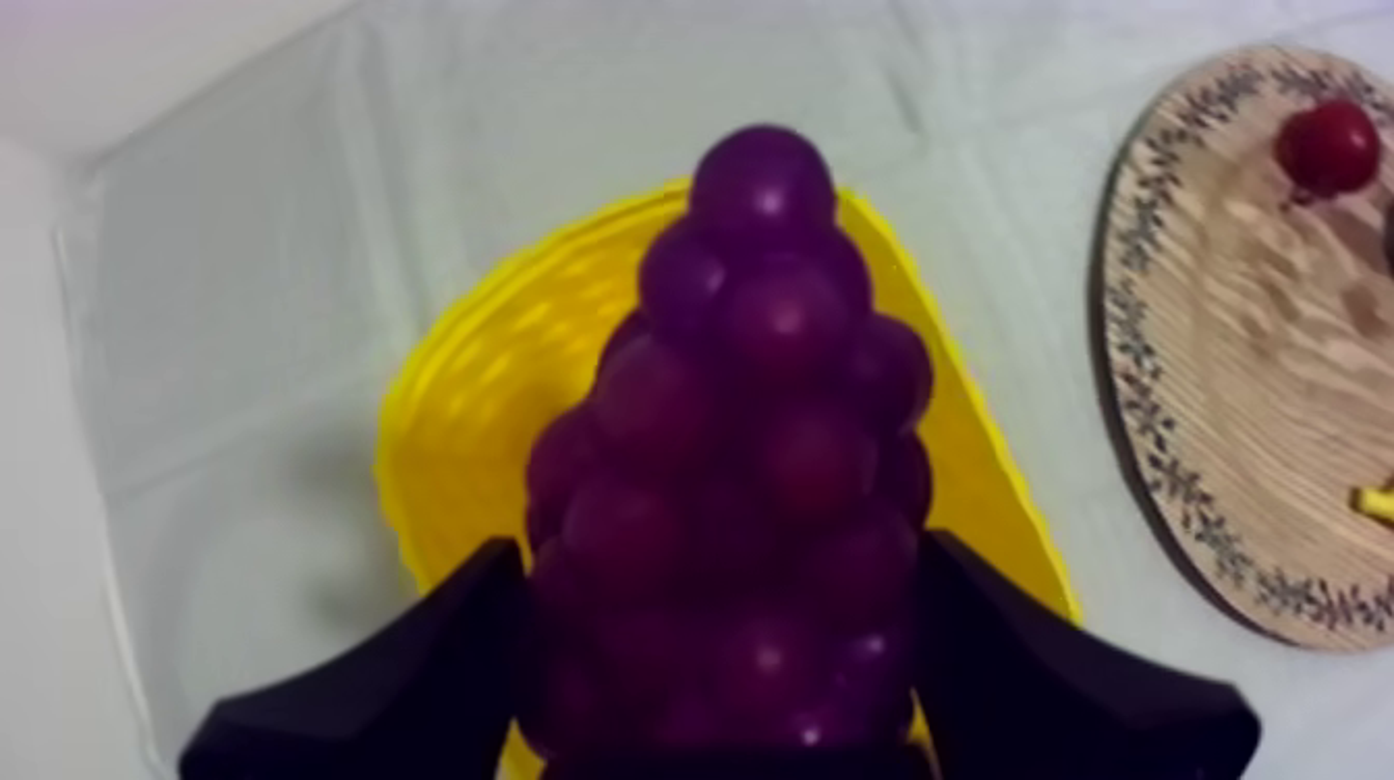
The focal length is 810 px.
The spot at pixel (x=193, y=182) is 0 centimetres above the table.
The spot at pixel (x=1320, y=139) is 4 centimetres above the table.
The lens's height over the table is 36 centimetres.
